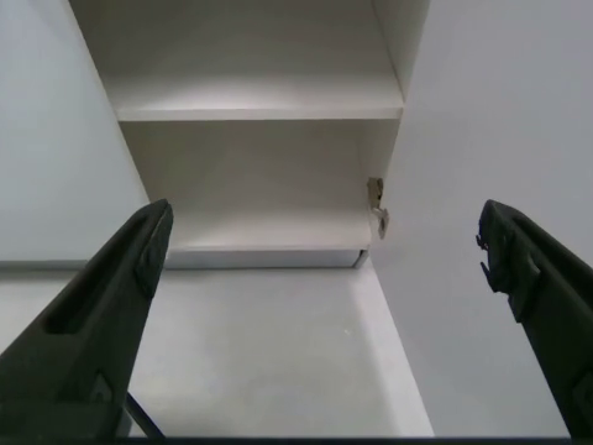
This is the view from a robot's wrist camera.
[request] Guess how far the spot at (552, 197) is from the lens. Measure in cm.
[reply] ~26.1 cm
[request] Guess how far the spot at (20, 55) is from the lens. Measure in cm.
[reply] ~42.2 cm
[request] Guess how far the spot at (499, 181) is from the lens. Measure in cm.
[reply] ~31.7 cm
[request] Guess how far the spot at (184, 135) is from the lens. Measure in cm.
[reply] ~87.3 cm
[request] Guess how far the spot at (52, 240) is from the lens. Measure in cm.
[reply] ~67.9 cm
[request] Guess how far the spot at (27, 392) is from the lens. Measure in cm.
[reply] ~6.3 cm
